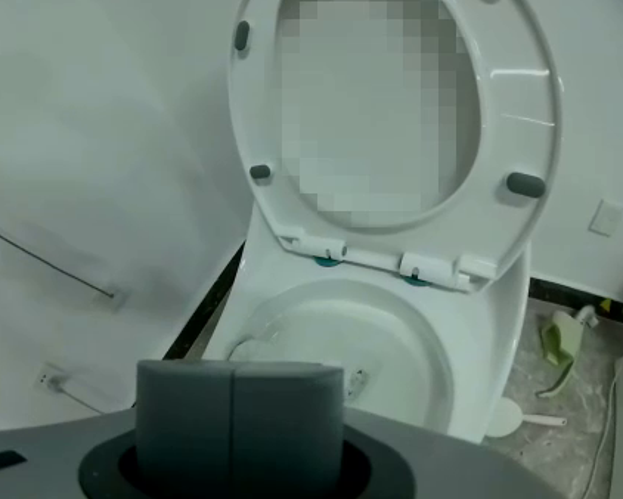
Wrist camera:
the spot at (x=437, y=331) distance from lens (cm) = 26.8
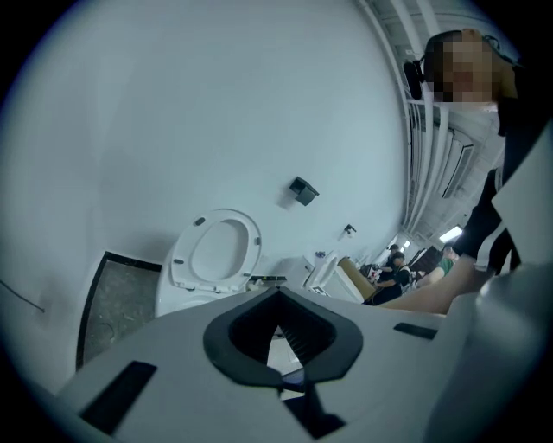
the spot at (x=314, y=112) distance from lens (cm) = 67.5
